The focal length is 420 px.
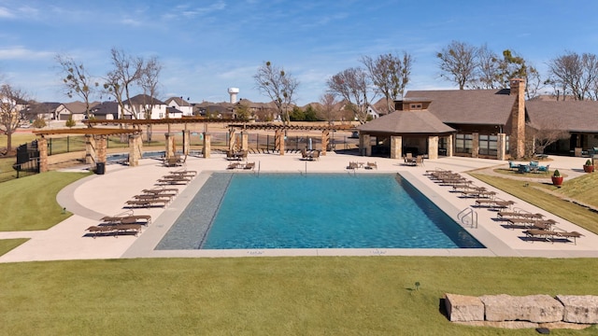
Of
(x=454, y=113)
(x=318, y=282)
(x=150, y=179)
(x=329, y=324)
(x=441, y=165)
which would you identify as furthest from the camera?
(x=454, y=113)

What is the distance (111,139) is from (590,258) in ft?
183

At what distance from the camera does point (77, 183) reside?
1030 inches

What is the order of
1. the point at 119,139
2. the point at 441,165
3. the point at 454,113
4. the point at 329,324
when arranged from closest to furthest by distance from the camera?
1. the point at 329,324
2. the point at 441,165
3. the point at 454,113
4. the point at 119,139

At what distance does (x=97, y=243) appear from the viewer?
47.8 ft

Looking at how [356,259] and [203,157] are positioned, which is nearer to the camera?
[356,259]

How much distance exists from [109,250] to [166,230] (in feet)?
8.88

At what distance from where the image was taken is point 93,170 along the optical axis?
30672mm

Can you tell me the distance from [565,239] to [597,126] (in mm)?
32667

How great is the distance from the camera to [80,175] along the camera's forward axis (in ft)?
94.5

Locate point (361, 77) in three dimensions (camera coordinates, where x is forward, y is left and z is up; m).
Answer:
(74.31, -11.06, 16.22)

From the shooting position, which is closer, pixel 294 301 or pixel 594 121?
pixel 294 301

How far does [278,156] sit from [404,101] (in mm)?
14429

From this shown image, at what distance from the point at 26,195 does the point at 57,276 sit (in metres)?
13.0

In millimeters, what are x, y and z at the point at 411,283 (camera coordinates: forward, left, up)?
(10891, -2938, -3011)

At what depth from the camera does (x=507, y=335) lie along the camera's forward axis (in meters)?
8.63

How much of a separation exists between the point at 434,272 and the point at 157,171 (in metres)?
24.7

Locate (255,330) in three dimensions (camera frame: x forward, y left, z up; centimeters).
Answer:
(867, 90, -339)

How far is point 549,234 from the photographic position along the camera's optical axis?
1462 cm

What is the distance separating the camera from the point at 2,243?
14.4 metres

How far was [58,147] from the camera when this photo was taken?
45.4 m

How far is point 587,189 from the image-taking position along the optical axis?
23.6m
